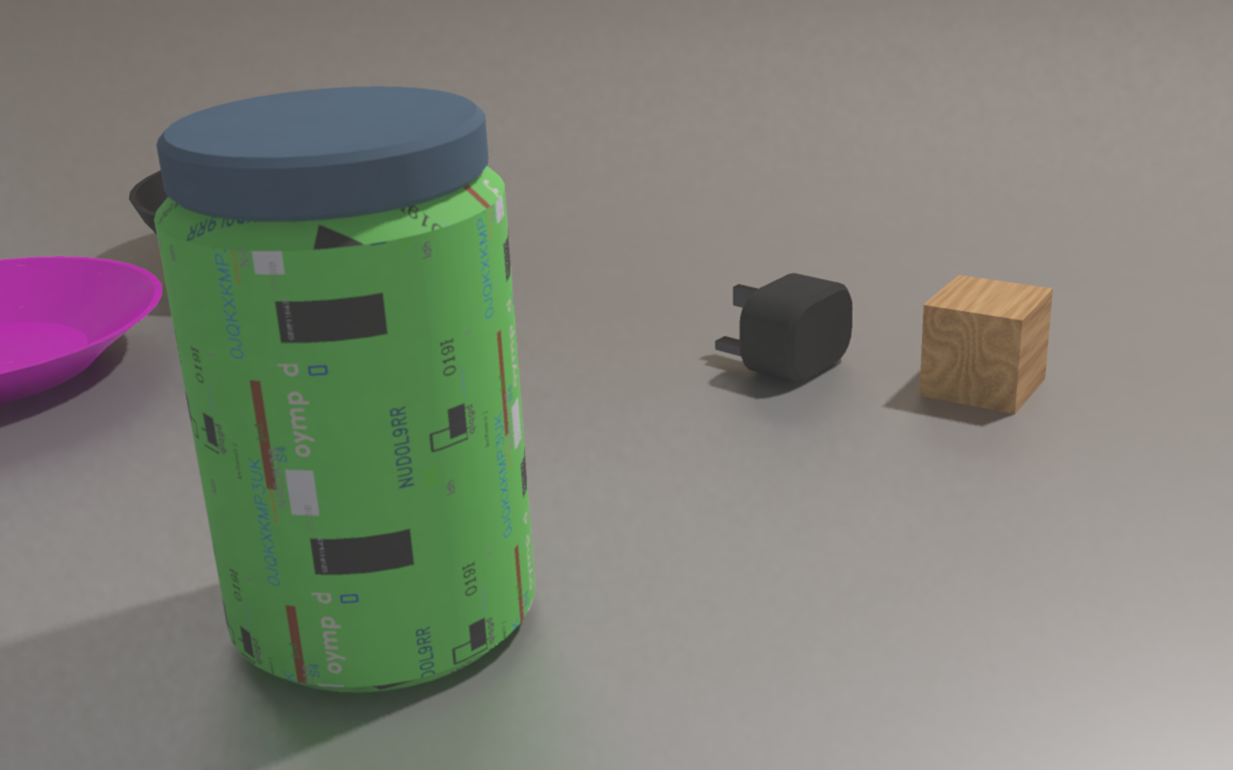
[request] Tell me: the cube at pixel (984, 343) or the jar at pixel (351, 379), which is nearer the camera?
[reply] the jar
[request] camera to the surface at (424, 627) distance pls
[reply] ~0.36 m
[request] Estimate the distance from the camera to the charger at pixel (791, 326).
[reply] ~0.53 m
